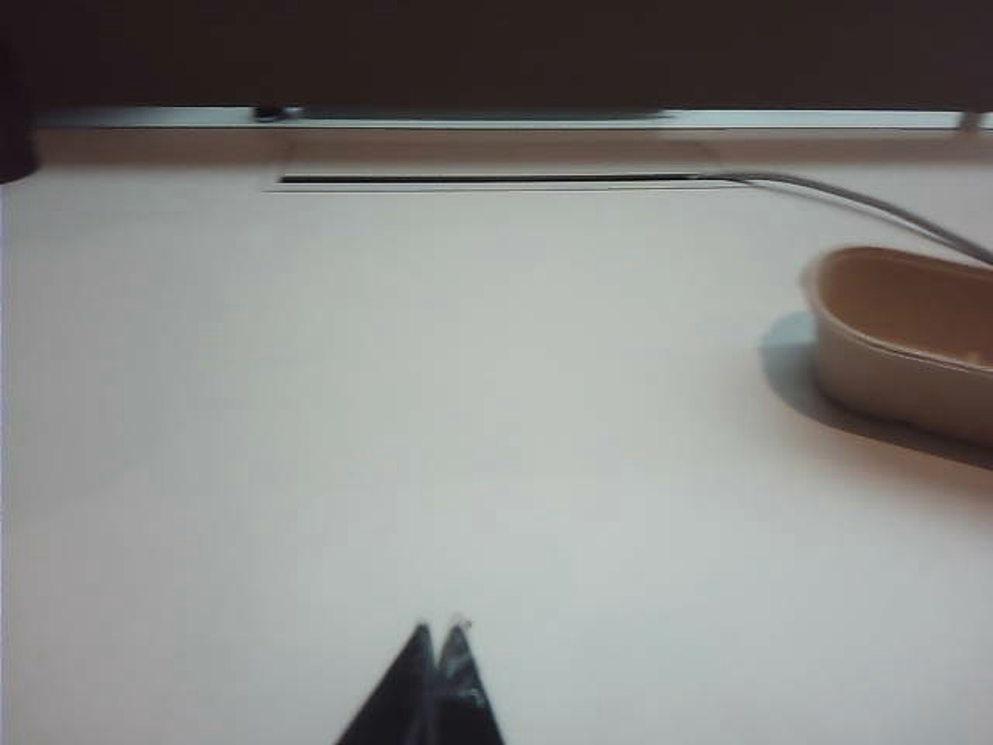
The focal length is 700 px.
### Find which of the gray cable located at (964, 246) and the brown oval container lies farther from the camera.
the gray cable

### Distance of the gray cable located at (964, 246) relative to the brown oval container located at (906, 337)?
0.166 meters

